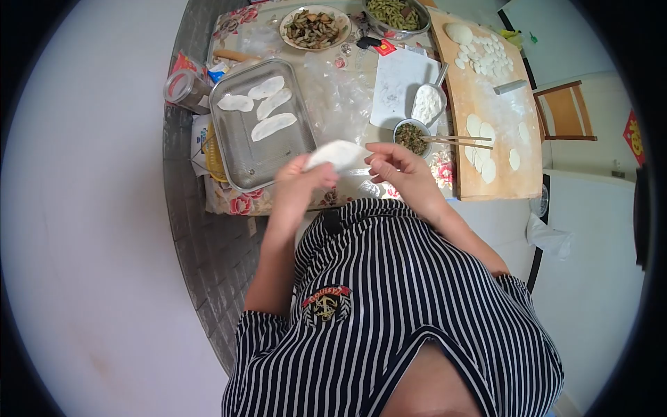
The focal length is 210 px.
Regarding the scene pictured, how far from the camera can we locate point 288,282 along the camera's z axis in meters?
0.341

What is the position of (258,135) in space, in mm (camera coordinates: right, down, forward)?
(-157, -190, 465)

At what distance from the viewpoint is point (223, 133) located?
439 mm

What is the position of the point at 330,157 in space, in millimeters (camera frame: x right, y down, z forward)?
(9, -91, 329)

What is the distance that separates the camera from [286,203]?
0.308 metres

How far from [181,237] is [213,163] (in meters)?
0.215

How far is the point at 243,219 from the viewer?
3.047 ft

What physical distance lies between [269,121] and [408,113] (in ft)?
1.274

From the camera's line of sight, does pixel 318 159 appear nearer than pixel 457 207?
Yes

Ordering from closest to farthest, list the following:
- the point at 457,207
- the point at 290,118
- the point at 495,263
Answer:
the point at 495,263, the point at 290,118, the point at 457,207

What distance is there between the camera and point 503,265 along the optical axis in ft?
0.923

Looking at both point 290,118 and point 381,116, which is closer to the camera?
point 290,118

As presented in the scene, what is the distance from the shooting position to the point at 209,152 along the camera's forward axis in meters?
0.484

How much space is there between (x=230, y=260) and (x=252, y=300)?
0.491 meters

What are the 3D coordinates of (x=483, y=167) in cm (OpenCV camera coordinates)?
(50.9, -15.5, 53.0)

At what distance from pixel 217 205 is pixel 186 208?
4.42 inches

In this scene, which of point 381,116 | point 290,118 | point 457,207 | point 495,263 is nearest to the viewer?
point 495,263

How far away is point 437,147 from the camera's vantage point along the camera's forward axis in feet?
1.844

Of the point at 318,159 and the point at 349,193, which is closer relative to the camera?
the point at 318,159

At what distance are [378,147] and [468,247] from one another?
0.214m

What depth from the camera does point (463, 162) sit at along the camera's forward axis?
1.747 feet

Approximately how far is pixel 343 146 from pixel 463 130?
0.469 meters

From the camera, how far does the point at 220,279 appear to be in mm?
636
